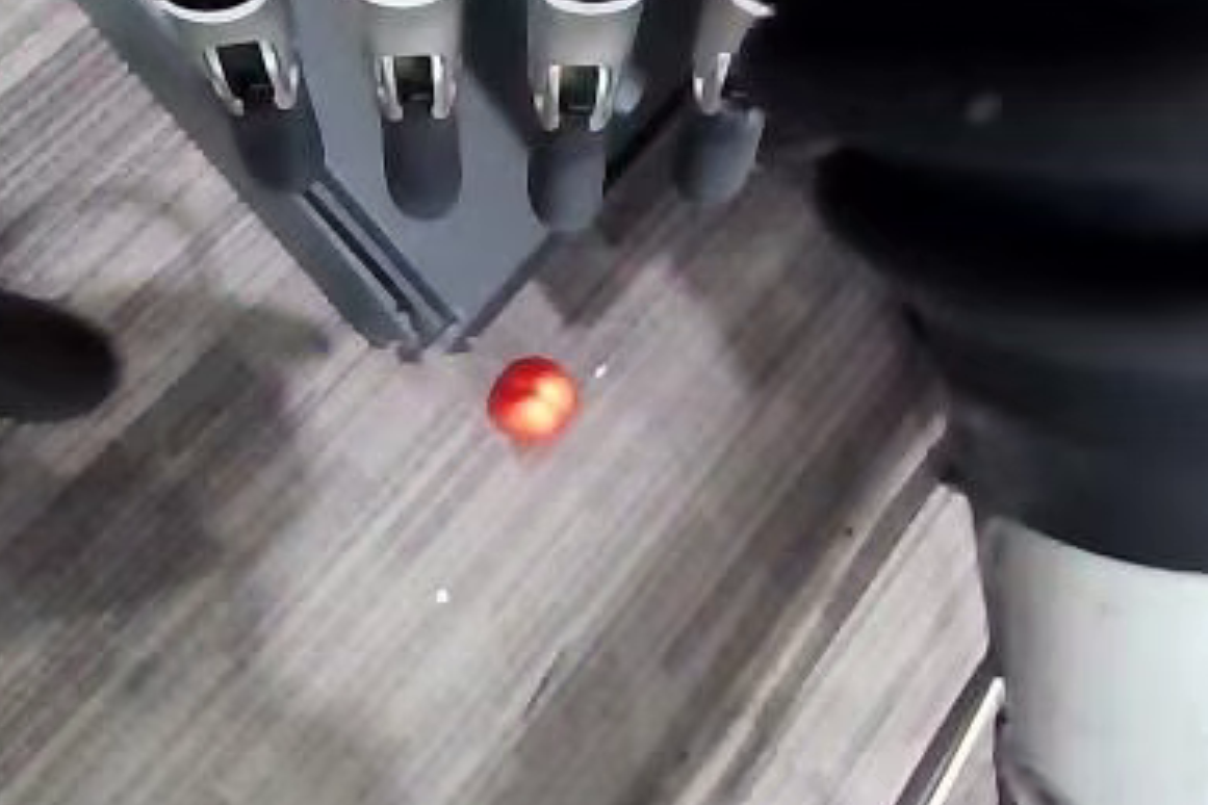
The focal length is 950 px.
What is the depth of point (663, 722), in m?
0.773
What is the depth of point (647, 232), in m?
0.733
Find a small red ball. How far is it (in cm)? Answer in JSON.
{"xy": [535, 400], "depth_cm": 64.6}
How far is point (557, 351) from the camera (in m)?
0.707
